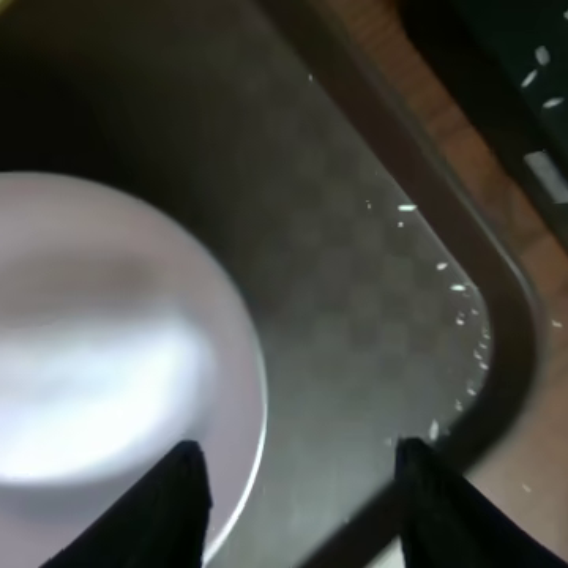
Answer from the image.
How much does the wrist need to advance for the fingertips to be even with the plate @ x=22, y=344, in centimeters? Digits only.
6.2
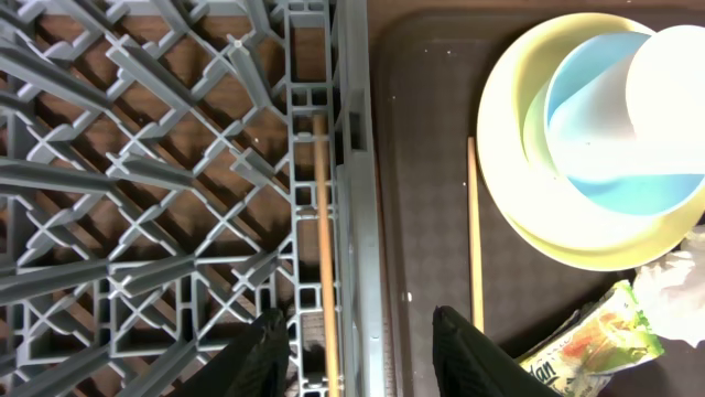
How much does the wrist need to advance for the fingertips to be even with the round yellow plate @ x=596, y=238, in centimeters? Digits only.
15.1
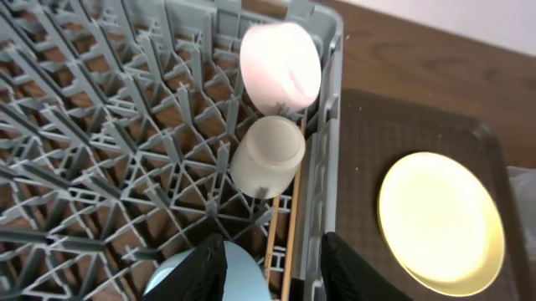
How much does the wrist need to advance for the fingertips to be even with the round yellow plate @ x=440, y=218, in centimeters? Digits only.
22.5
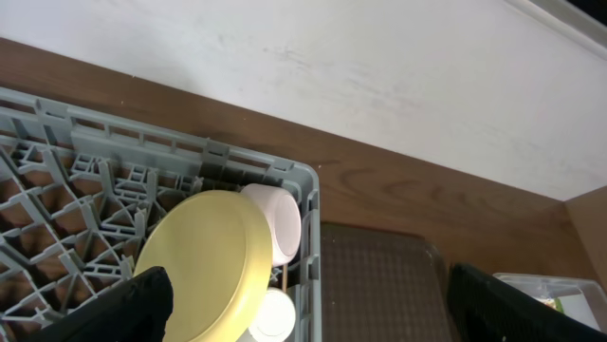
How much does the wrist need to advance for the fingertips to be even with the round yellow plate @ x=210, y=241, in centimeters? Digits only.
18.4
